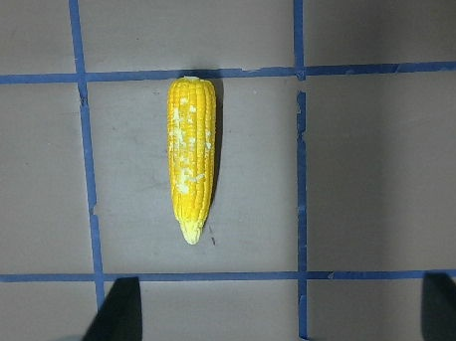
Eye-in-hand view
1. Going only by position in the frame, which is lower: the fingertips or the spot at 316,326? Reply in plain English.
In the frame, the spot at 316,326 appears lower than the fingertips.
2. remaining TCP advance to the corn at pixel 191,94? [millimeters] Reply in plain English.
Moving straight along its axis, the tool tip reaches the level of the corn at pixel 191,94 after 303 mm.
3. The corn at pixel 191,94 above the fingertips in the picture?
Yes.
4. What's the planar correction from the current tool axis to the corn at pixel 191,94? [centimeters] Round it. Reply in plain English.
The in-plane displacement from the gripper axis to the corn at pixel 191,94 amounts to 6 cm to the left and 5 cm up.
